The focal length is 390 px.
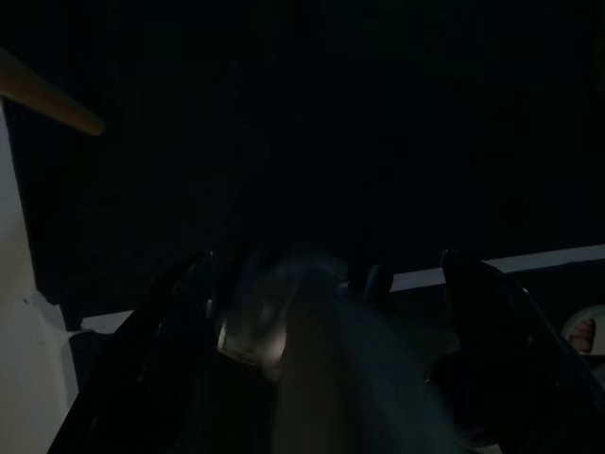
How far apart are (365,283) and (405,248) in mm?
96

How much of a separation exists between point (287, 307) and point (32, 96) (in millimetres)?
303

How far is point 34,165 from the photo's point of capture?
588mm

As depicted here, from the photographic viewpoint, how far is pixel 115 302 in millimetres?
655

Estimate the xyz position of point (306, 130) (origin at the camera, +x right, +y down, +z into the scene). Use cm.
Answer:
(0.3, -15.8, 64.4)

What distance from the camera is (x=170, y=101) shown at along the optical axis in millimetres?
599

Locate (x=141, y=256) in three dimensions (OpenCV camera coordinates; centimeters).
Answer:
(-27.3, 5.3, 64.6)

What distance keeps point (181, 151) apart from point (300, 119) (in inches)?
7.86

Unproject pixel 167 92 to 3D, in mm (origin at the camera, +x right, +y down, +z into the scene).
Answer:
(-211, -205, 596)

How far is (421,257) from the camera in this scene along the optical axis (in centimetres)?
70.8

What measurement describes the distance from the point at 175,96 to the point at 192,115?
3.8 centimetres

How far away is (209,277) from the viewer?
0.352 ft

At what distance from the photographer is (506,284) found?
0.085 m

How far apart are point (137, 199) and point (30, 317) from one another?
0.273 m

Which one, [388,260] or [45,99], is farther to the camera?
[388,260]

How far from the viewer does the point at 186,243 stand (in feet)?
2.137

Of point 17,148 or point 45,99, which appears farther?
point 17,148

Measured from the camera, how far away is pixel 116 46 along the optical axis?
0.573m

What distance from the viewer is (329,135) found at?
0.651 m

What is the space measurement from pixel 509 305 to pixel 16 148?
700mm

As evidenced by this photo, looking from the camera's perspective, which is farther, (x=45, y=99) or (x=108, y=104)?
(x=108, y=104)
